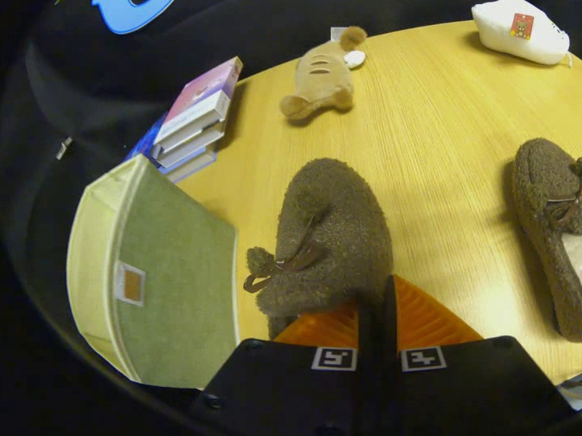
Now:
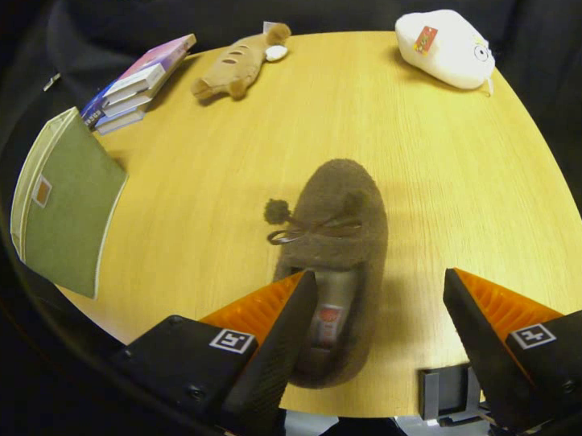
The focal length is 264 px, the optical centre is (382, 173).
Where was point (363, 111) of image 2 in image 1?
[491, 97]
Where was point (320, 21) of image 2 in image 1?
[374, 22]
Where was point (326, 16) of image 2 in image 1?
[372, 19]
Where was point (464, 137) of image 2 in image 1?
[580, 106]
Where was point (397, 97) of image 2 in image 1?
[507, 80]
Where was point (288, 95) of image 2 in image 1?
[403, 95]
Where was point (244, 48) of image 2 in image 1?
[325, 57]
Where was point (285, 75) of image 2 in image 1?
[380, 78]
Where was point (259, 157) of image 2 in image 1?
[425, 158]
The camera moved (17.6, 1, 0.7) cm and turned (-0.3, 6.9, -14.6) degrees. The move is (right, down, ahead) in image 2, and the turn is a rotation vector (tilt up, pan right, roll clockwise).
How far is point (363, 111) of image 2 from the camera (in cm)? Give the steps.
Same point in image 1: (491, 97)
Lens distortion: too large to triangulate
Estimated depth ≈ 37.3 cm
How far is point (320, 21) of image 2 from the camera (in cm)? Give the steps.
Same point in image 1: (374, 22)
Lens distortion: too large to triangulate
Estimated depth ≈ 60.5 cm
